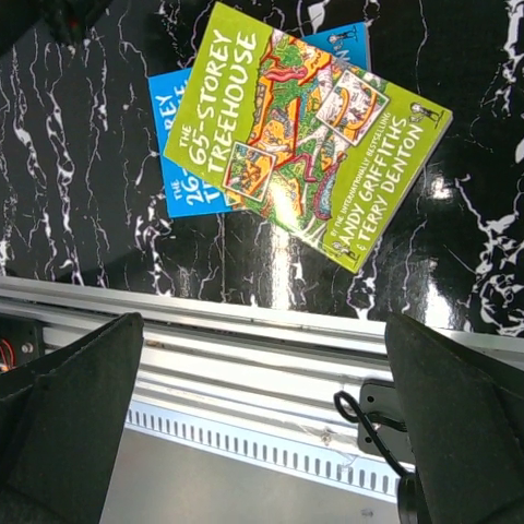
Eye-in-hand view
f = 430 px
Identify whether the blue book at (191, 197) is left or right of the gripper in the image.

Left.

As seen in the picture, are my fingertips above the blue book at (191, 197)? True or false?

False.

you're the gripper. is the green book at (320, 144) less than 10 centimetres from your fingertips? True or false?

False.

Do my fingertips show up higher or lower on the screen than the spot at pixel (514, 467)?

Higher.

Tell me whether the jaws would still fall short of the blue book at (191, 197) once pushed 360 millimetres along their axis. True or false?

False.

